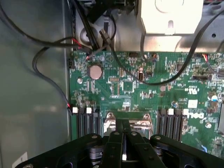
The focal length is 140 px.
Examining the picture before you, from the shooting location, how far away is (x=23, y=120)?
11.7 centimetres

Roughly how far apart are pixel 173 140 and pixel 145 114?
11.3 centimetres

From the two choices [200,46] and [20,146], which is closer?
[20,146]

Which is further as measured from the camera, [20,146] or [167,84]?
[167,84]

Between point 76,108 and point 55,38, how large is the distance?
0.098m

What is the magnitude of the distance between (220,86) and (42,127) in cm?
24.1

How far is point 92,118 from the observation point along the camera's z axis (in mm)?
218

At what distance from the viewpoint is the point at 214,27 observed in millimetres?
198

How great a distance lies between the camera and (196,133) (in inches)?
8.35

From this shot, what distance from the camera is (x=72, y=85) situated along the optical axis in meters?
0.214

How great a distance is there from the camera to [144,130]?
211 mm

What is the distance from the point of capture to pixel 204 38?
0.663 ft

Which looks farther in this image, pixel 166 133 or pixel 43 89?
pixel 166 133

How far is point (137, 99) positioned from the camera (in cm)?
21.0

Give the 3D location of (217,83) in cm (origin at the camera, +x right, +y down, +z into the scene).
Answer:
(15.4, -0.4, 19.7)

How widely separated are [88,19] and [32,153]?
0.604ft

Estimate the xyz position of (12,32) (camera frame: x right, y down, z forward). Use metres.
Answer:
(-0.076, -0.040, 0.103)
